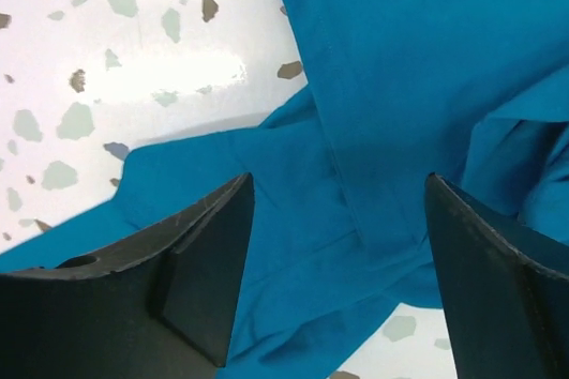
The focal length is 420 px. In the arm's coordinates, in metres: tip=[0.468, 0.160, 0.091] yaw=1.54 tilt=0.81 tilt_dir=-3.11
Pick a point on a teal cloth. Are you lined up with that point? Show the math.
Teal cloth: pixel (529, 92)
Spot straight below the gripper: (346, 164)
Error right in the picture ≈ 0.076 m
Error up in the picture ≈ 0.033 m
Picture right, in the arm's axes = (cos(yaw), sin(yaw)) = (cos(1.54), sin(1.54)) = (0.031, 1.000)
Picture up, in the arm's axes = (-sin(yaw), cos(yaw)) = (-1.000, 0.031)
Move = error right · picture right + error up · picture up = 0.076 · (0.031, 1.000) + 0.033 · (-1.000, 0.031) = (-0.031, 0.077) m
New position = tip + move = (0.468, 0.160) + (-0.031, 0.077) = (0.437, 0.237) m
Distance to move = √((-0.031)² + 0.077²) = 0.083 m
Lined up (within 0.02 m)? 0.083 ≥ 0.02, so no
